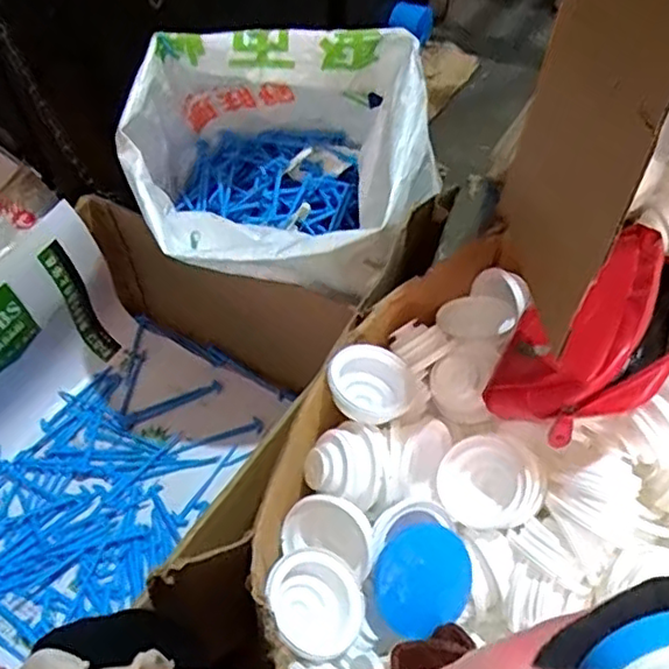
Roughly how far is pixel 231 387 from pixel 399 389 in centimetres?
46.9

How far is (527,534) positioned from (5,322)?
2.223 ft

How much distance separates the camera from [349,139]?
40.88 inches

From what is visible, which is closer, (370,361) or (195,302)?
(370,361)

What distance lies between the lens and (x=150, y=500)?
903mm

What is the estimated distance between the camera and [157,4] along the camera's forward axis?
0.92m

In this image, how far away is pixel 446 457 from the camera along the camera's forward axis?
580 millimetres

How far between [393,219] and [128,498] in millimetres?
511

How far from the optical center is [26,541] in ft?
2.86

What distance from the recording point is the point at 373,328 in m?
0.62

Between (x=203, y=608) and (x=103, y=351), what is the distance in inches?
26.05

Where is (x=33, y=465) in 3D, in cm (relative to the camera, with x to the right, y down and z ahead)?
(-41.4, 18.0, 93.6)

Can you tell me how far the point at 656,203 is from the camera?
24.29 inches

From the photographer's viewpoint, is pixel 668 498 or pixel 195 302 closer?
pixel 668 498

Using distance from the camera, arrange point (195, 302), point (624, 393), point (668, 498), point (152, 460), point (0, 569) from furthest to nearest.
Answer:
1. point (195, 302)
2. point (152, 460)
3. point (0, 569)
4. point (668, 498)
5. point (624, 393)

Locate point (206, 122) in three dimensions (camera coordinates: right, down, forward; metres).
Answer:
(-0.189, -0.313, 1.006)

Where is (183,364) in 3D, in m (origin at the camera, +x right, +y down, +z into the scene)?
(-0.229, 0.045, 1.033)

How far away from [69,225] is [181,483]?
379mm

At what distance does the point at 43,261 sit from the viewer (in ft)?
2.95

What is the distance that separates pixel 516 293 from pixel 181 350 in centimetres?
58.5

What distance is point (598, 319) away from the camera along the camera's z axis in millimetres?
538

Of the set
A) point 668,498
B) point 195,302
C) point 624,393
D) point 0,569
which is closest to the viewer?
point 624,393

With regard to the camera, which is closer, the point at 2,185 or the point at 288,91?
the point at 2,185
